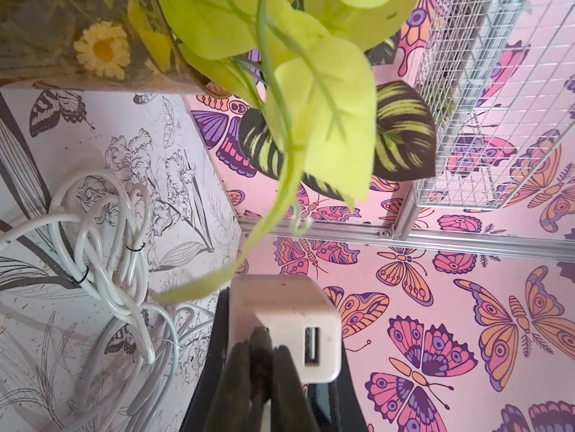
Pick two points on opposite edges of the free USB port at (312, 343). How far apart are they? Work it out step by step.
True size: about 1.3 cm
Opposite edges: (312, 327), (312, 365)
Size in pixels = 365 - 327 = 38 px
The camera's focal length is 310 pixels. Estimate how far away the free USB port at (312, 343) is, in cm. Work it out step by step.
Distance = focal length * true size / size in pixels = 310 * 1.3 / 38 = 10.6 cm
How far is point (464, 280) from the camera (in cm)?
69.6
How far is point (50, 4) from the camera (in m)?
0.13
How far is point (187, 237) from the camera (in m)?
0.51
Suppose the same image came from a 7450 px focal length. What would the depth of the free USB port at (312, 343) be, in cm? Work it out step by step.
Distance = focal length * true size / size in pixels = 7450 * 1.3 / 38 = 254.9 cm
